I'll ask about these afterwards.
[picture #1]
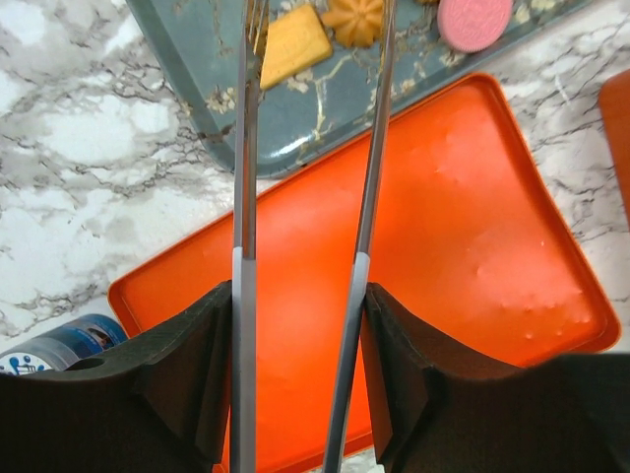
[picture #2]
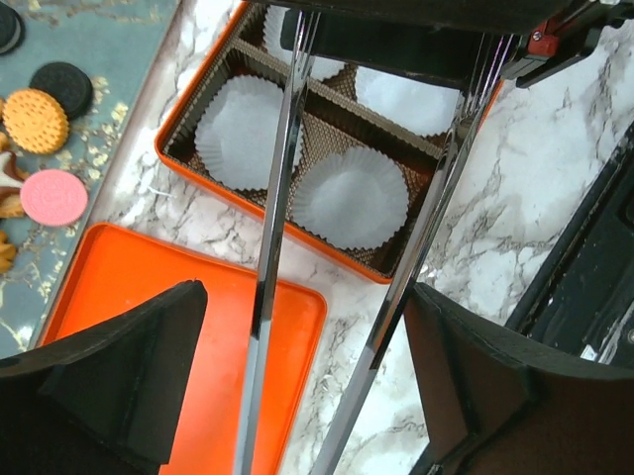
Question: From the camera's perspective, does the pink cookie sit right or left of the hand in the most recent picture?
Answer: left

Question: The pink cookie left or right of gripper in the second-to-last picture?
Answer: right

